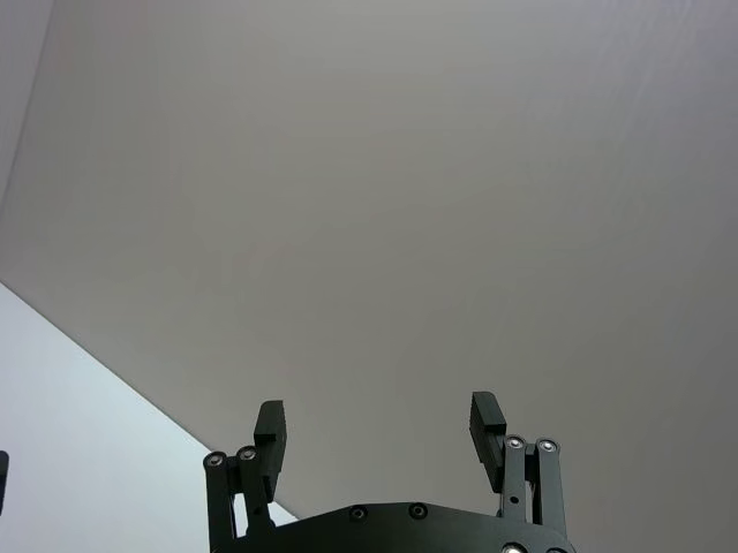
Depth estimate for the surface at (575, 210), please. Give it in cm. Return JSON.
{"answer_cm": 33.4}
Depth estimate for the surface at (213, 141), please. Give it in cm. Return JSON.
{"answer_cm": 47.3}
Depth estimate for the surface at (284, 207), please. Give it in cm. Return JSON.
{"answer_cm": 44.4}
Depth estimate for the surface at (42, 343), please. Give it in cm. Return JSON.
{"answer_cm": 51.3}
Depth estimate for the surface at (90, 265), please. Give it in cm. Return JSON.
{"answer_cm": 55.9}
